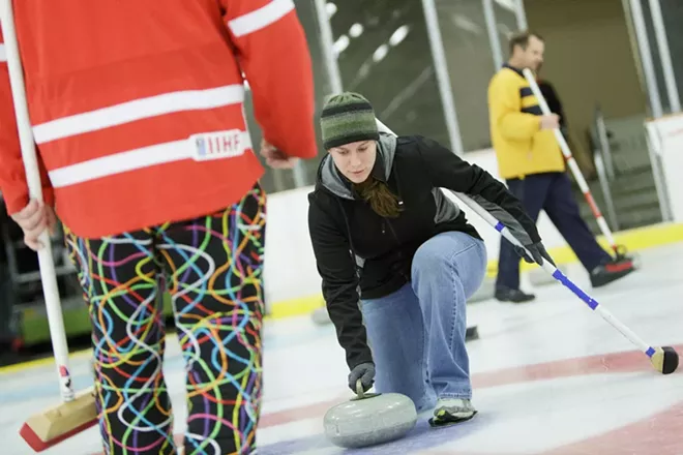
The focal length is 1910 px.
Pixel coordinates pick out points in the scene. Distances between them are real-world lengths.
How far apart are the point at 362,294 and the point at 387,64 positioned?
53.8 ft

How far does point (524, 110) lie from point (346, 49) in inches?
462

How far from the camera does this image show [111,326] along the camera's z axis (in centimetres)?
273

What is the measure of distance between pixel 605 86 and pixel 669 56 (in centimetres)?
879

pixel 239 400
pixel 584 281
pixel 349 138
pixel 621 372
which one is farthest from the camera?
pixel 584 281

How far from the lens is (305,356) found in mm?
9023

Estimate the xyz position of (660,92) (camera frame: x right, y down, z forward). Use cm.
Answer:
(268, -114, 1602)

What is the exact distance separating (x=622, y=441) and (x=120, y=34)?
5.00ft

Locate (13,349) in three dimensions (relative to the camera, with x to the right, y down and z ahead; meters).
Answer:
(-2.98, 1.10, 17.31)

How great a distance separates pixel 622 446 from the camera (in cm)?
363

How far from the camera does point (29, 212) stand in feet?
9.56

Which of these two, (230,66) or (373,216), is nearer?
(230,66)

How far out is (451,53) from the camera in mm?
16375

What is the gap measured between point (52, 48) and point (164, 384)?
54cm

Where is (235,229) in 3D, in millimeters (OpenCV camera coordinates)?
(-151, 2, 2711)

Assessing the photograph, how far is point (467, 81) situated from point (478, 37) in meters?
0.39

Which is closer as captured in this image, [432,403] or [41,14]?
[41,14]

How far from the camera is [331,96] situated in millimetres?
4602

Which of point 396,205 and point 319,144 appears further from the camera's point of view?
point 319,144

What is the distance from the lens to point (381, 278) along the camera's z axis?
5.18 m

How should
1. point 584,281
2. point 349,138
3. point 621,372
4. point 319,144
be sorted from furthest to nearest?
point 319,144, point 584,281, point 621,372, point 349,138

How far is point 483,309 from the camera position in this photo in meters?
10.2

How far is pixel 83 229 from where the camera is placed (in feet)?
8.95
